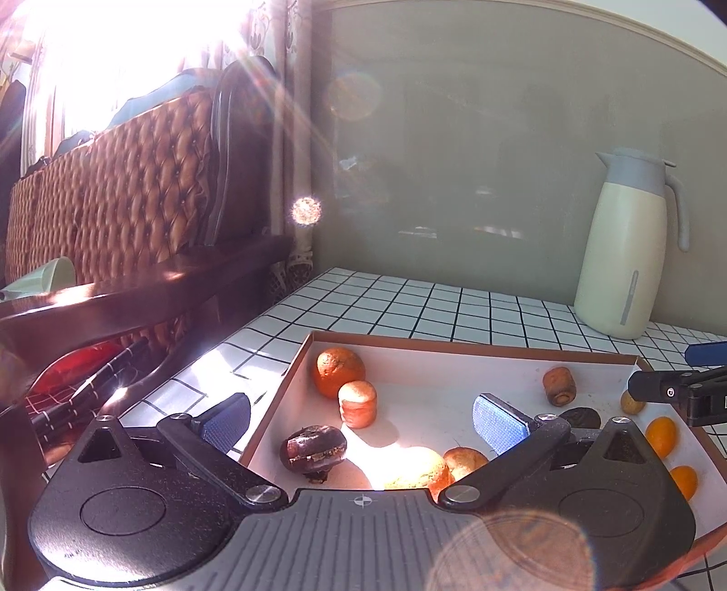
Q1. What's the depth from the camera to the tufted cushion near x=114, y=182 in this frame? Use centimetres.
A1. Its depth is about 53.5 centimetres.

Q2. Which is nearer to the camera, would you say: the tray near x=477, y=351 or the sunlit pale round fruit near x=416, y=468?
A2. That's the sunlit pale round fruit.

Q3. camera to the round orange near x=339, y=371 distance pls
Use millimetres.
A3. Depth: 262 millimetres.

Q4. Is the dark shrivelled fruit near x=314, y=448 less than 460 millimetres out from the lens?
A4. Yes

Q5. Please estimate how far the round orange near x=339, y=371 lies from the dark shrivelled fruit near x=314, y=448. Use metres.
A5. Close to 0.082 metres.

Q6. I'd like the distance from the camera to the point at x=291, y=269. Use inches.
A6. Looks like 25.4 inches.

